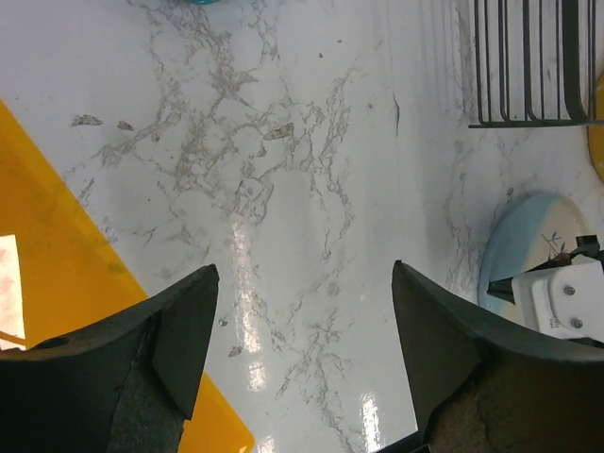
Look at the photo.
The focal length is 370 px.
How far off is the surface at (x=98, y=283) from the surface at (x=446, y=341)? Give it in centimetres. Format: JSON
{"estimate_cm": 21.6}
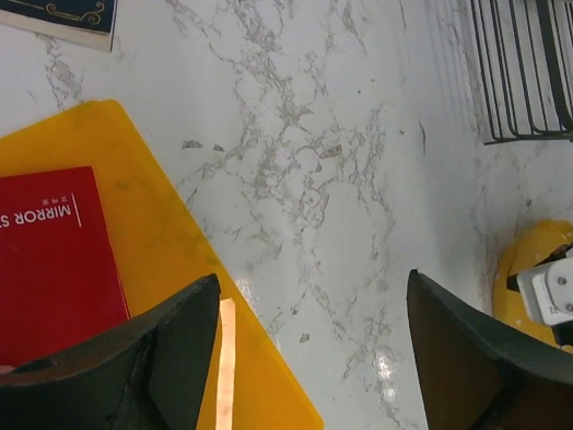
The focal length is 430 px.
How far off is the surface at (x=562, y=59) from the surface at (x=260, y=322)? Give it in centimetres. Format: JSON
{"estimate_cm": 55.1}
